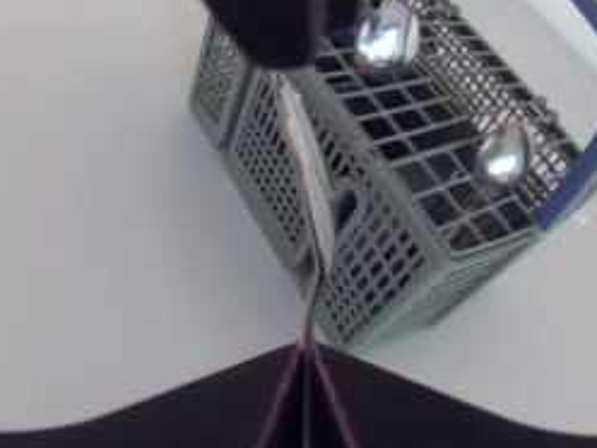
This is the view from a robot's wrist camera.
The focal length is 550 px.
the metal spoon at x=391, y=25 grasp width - 3.1 centimetres.
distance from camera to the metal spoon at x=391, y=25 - 25.6 centimetres.
